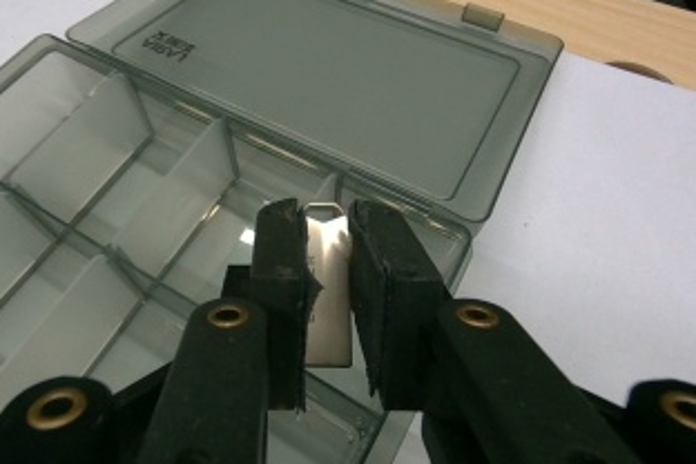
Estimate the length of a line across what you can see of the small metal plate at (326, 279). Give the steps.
Physical span: about 2.7 cm
Opposite edges: (329, 219), (329, 366)
Span in pixels = 366 - 219 = 147 px
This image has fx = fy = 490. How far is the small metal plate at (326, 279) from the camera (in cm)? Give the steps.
Depth = focal length * physical span / span in pixels = 490 * 2.7 / 147 = 9.0 cm
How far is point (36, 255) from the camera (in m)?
0.20
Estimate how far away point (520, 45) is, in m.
0.23
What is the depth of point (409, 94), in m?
0.23
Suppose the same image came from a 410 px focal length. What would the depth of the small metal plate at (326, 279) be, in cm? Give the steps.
Depth = focal length * physical span / span in pixels = 410 * 2.7 / 147 = 7.5 cm
